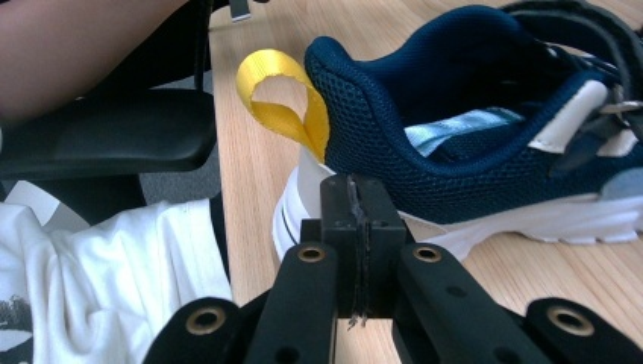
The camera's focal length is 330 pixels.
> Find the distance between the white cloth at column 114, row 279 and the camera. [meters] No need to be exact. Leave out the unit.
0.24
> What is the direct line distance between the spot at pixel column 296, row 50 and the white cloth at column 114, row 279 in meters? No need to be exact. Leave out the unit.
0.24
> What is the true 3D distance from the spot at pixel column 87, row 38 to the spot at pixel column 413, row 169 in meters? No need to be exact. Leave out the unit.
0.30
